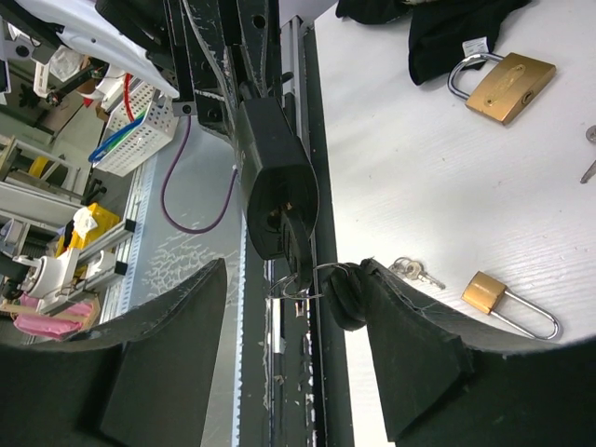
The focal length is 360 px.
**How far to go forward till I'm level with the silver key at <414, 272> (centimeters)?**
11.2 centimeters from the fingertips.

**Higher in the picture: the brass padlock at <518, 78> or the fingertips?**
In the picture, the brass padlock at <518, 78> appears higher than the fingertips.

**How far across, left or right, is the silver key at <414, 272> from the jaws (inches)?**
It's 4.7 inches right.

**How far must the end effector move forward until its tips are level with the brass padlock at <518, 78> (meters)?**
Something like 0.251 meters.

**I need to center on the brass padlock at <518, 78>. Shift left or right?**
It's right for the brass padlock at <518, 78>.

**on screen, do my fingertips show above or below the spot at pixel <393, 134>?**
In the image, the fingertips are below the spot at pixel <393, 134>.

